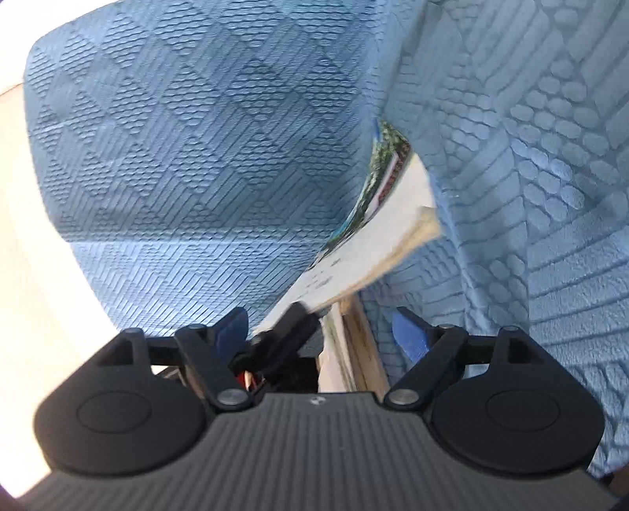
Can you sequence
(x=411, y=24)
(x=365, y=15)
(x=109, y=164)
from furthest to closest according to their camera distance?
(x=109, y=164), (x=365, y=15), (x=411, y=24)

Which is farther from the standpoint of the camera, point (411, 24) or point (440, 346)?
point (411, 24)

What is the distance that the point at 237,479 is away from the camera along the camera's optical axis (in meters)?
0.03

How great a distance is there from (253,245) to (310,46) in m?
0.27

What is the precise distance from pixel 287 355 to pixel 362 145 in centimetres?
24.2

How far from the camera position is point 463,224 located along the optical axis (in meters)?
0.15

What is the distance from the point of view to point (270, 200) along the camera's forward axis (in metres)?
0.38

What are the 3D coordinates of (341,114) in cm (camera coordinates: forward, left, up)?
(33.5, -2.6, 16.3)

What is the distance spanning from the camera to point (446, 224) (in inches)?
6.82

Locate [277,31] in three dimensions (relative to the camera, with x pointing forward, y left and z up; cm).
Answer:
(26.0, 4.7, 24.2)

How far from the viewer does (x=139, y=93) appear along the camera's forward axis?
27.4 cm

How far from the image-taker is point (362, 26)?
0.26 metres

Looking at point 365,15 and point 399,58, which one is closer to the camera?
point 399,58

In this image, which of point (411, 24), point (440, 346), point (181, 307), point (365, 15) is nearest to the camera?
point (440, 346)

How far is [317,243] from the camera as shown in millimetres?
413

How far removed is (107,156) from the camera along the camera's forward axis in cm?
31.0

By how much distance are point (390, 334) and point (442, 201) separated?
0.496ft

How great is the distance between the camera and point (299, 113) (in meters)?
0.33

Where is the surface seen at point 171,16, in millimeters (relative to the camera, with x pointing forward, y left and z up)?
(222, 169, 264)

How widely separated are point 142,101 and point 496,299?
1.322 ft

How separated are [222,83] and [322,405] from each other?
1.127 ft

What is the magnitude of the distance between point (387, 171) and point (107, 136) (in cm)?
35.8

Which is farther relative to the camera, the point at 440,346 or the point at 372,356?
the point at 372,356
